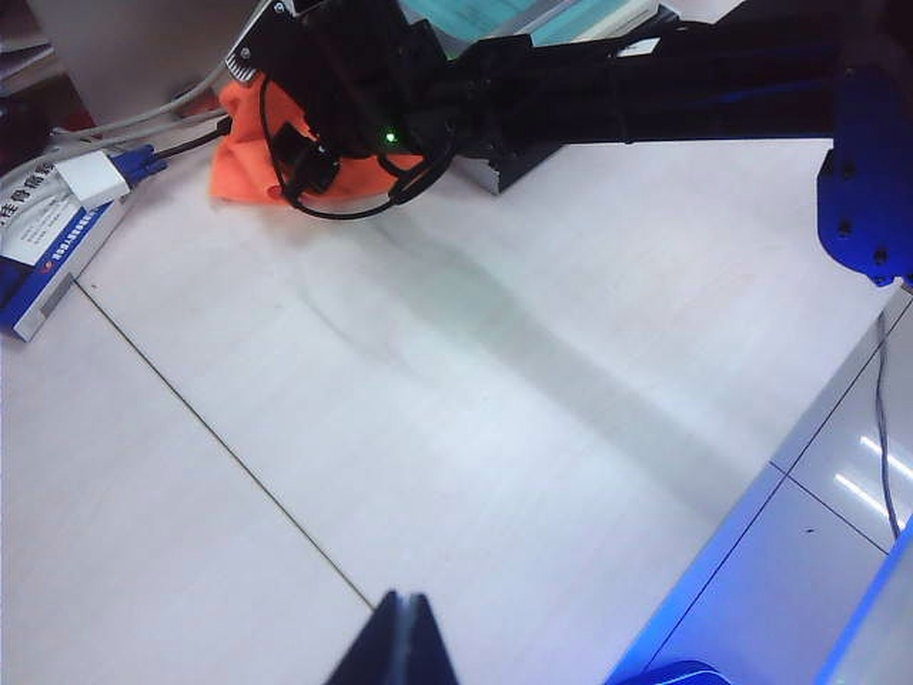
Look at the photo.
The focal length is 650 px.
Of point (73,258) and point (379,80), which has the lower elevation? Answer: It's point (73,258).
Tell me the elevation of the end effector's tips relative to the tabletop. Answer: The tips are 0.356 metres up.
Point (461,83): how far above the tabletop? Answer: It's 0.177 metres up.
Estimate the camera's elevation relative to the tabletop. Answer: It's 0.458 metres up.
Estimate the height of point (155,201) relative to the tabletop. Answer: It's 0.000 metres up.
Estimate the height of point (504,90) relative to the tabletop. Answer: It's 0.185 metres up.
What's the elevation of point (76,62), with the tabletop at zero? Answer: It's 0.095 metres up.
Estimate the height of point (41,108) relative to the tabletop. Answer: Its height is 0.052 metres.
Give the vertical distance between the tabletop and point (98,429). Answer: It's 0.000 metres up.
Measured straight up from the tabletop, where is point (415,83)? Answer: Its height is 0.161 metres.
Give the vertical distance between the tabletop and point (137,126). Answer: Its height is 0.030 metres.
